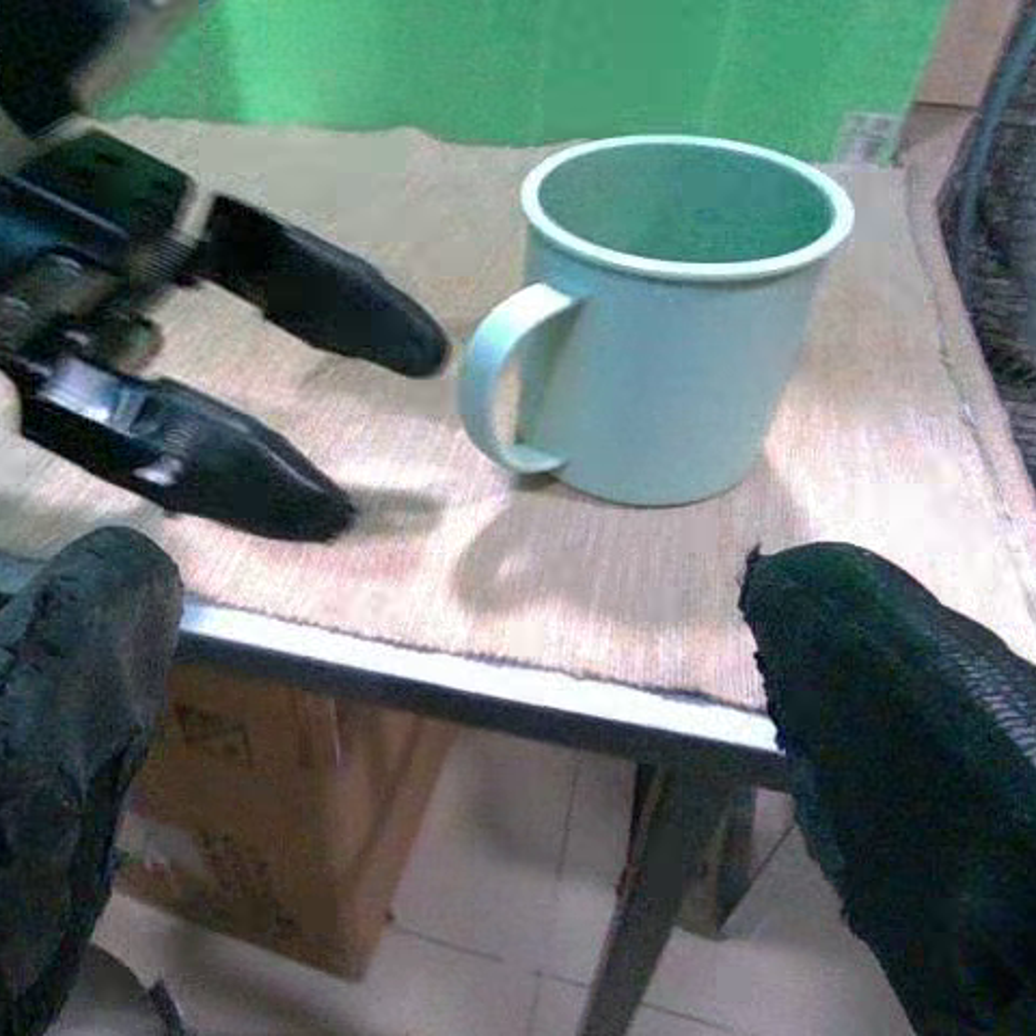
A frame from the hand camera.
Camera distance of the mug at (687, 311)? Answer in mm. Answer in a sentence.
From where the picture was taken, the mug at (687, 311) is about 213 millimetres away.

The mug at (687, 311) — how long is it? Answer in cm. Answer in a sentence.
At full length, the mug at (687, 311) measures close to 11 centimetres.

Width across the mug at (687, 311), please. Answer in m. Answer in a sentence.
The span of the mug at (687, 311) from edge to edge is 0.08 metres.

